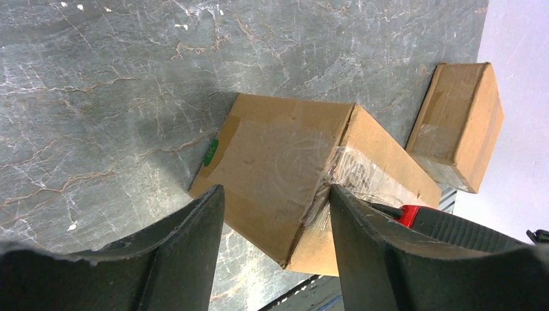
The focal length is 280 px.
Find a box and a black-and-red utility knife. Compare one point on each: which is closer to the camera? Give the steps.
Box: pixel (294, 145), depth ≈ 16.4 cm
Black-and-red utility knife: pixel (428, 220), depth ≈ 13.6 cm
Comparison: 13.6 < 16.4
Closer: black-and-red utility knife
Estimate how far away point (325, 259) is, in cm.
15.9
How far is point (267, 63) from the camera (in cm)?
24.6
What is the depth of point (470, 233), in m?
0.127
